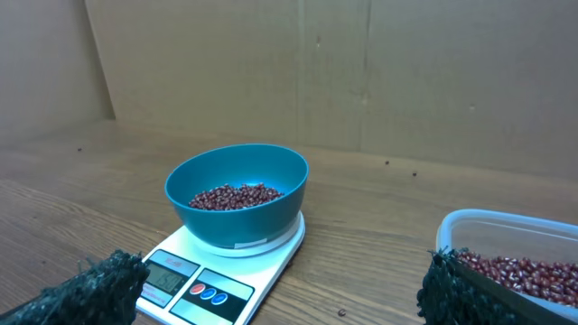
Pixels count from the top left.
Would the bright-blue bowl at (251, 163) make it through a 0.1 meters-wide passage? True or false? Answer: false
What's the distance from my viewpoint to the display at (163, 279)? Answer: ~31.7 centimeters
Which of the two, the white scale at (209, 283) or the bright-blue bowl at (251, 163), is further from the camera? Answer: the bright-blue bowl
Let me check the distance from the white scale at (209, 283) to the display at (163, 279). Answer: ~5.4 centimeters
